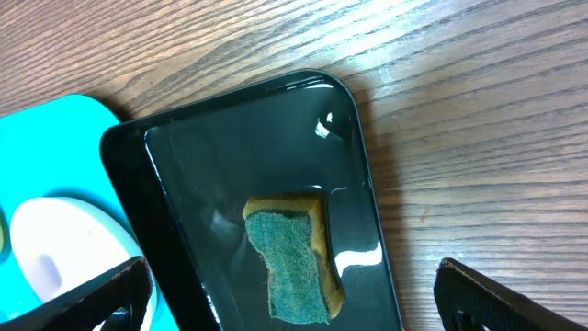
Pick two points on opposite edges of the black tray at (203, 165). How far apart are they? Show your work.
Physical size ≈ 18.3 cm
Edge pixels: (139, 243), (374, 195)
Size in the image = √((374 − 139)² + (243 − 195)²) = 240 px
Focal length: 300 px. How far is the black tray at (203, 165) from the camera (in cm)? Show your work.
Depth = focal length × physical size / size in the image = 300 × 18.3 / 240 = 22.9 cm
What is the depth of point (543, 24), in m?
0.14
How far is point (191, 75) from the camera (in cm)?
21.7
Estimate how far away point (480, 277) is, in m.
0.08
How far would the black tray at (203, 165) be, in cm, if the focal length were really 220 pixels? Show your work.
Depth = focal length × physical size / size in the image = 220 × 18.3 / 240 = 16.8 cm
